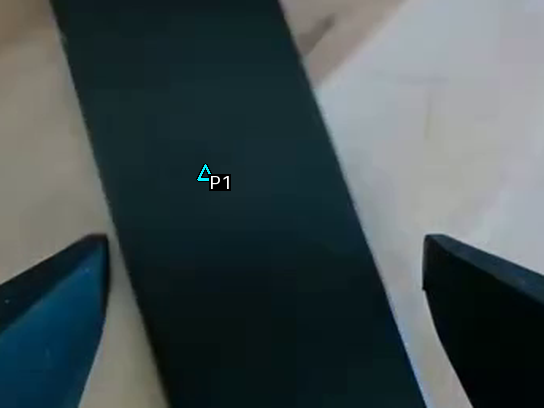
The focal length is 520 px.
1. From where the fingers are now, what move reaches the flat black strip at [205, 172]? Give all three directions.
left 14 mm / up 14 mm / forward 17 mm
